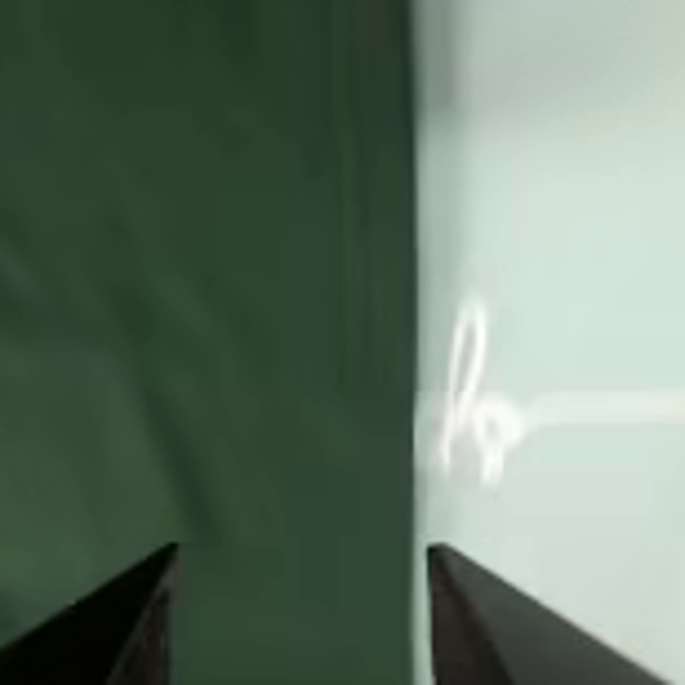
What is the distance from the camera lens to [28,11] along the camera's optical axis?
27.4 centimetres

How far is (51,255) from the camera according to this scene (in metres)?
0.31

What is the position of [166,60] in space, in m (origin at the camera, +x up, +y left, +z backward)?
(0.072, 0.045, -0.259)

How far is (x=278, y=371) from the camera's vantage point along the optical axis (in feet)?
0.93

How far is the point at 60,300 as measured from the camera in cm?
31.2

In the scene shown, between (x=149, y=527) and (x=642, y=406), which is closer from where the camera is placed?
(x=642, y=406)

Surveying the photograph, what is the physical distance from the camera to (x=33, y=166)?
29.5cm

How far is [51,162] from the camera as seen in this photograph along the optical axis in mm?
291

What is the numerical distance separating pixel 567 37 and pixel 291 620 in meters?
0.20

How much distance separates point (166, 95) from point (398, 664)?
0.584 feet

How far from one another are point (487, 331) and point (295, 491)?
8.3 centimetres

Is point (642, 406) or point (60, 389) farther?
point (60, 389)

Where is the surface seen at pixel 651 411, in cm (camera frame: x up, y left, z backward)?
(-1.6, -7.1, -23.8)

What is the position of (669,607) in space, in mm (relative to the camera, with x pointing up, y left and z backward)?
(-66, -81, -256)

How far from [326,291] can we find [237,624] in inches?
5.09

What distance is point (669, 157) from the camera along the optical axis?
21.1 centimetres

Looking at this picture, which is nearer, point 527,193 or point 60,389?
point 527,193

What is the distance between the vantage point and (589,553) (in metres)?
0.26

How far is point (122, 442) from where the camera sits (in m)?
0.33

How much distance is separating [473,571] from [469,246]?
8.9 cm

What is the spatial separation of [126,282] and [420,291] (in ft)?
0.30
